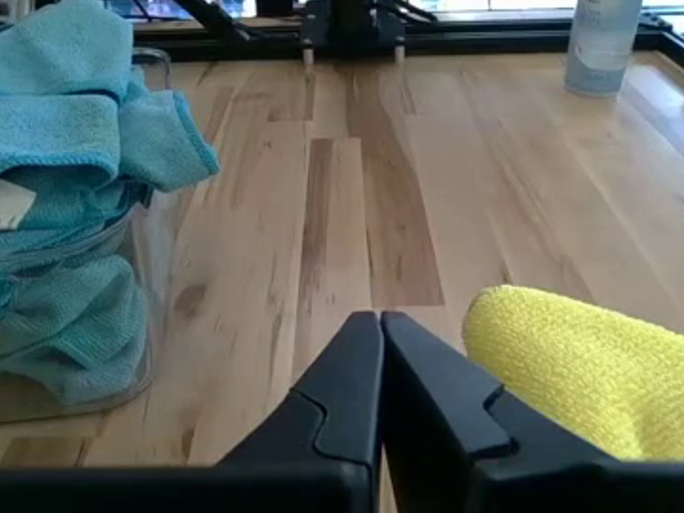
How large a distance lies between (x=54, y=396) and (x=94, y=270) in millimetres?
71

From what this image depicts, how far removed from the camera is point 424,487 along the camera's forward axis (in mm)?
77

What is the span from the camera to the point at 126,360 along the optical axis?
11.89 inches

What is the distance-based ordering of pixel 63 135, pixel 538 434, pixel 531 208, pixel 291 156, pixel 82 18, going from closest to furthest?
pixel 538 434 < pixel 63 135 < pixel 82 18 < pixel 531 208 < pixel 291 156

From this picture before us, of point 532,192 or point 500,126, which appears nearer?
point 532,192

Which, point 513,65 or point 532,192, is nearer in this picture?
point 532,192

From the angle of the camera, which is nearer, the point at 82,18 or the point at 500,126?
the point at 82,18

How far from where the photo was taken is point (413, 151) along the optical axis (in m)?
0.528

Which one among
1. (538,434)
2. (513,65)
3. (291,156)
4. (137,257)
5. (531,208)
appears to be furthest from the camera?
(513,65)

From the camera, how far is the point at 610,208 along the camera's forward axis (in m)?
0.450

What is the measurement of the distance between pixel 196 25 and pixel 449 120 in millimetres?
367

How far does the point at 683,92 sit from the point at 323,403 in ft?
2.225

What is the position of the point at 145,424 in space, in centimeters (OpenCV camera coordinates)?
(-9.6, 8.2, 30.0)

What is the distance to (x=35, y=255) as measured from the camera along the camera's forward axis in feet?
0.814

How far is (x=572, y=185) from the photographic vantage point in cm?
47.9

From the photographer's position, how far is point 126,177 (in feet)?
0.939

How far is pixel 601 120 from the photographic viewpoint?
570 mm

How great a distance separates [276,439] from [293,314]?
0.301 meters

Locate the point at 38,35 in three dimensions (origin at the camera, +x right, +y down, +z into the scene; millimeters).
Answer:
(-168, -123, 332)

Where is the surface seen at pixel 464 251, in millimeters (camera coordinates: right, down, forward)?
(81, -3, 410)

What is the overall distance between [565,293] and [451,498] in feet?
1.086

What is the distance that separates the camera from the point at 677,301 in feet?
1.207

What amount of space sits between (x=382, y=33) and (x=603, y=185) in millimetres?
337
